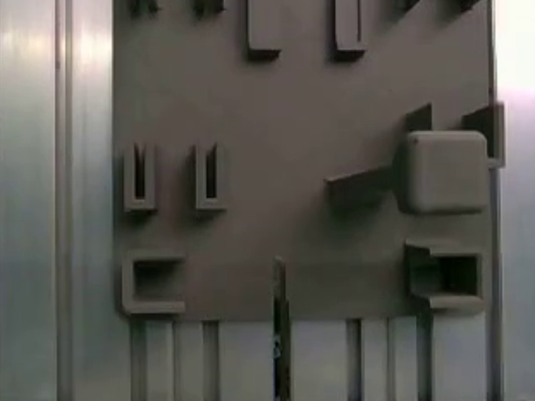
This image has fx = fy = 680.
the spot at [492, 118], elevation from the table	40mm.
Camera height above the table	370mm.
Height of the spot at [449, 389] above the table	0mm.
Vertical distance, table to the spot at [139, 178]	15mm.
